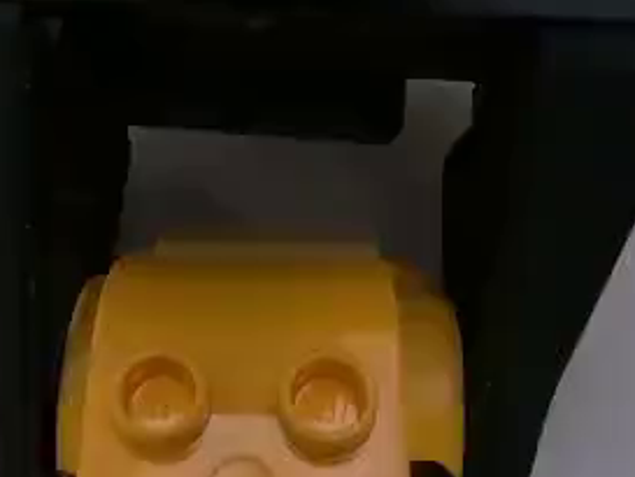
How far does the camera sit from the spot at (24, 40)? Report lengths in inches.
4.2 in.
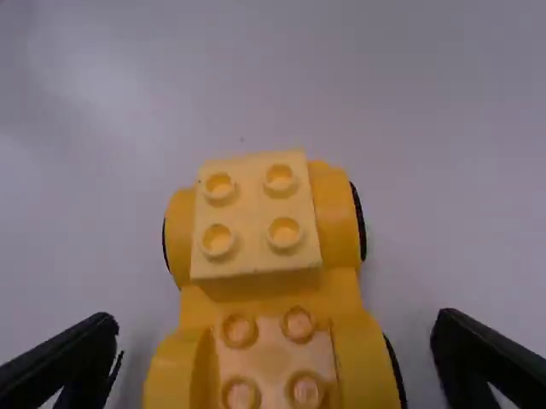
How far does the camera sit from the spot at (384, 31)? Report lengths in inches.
7.3 in.
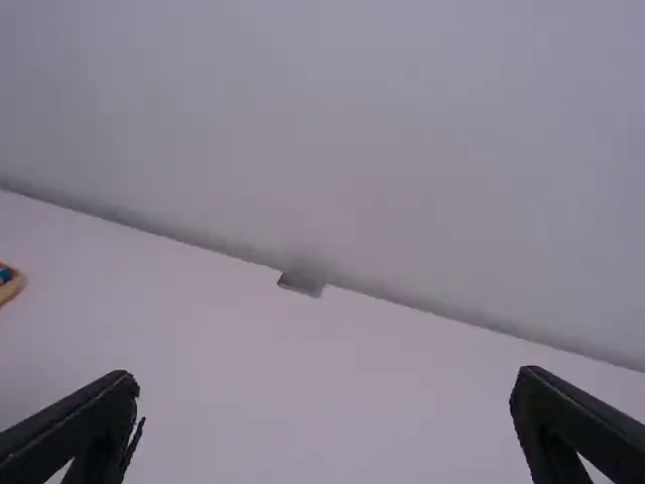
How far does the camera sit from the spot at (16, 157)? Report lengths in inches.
27.3 in.
